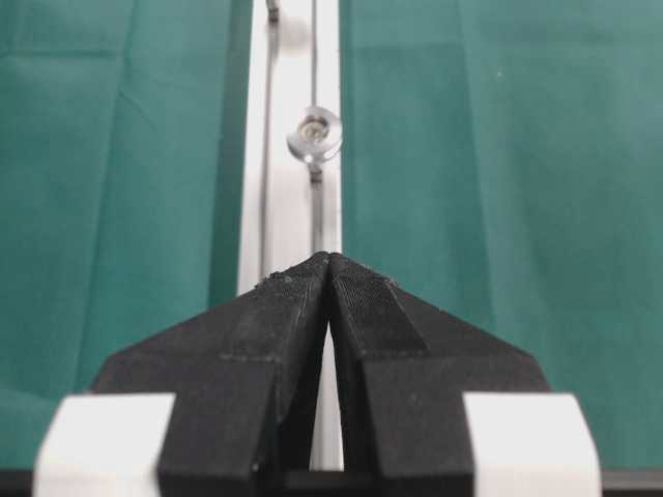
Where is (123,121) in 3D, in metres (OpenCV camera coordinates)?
(-0.134, -0.084, 0.450)

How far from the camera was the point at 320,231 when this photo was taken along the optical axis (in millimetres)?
401

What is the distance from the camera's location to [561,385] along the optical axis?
369mm

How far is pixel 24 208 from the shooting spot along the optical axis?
0.42m

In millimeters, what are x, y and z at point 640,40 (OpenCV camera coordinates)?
(232, -147, 474)

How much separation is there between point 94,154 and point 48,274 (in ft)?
0.29

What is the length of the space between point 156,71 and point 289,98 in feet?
0.34

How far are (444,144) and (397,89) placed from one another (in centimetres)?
5.4

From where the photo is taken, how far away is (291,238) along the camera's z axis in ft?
1.30

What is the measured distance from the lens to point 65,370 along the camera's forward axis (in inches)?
14.83

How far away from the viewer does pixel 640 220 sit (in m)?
0.41

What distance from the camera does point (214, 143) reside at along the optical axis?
441 millimetres

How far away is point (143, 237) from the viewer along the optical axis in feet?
1.35

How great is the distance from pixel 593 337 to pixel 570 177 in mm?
107

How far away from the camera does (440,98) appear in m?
0.45

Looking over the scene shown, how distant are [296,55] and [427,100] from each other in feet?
0.31

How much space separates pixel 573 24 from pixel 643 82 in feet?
0.22

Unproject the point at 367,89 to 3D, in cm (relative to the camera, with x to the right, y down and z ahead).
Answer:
(3.3, -10.7, 45.7)
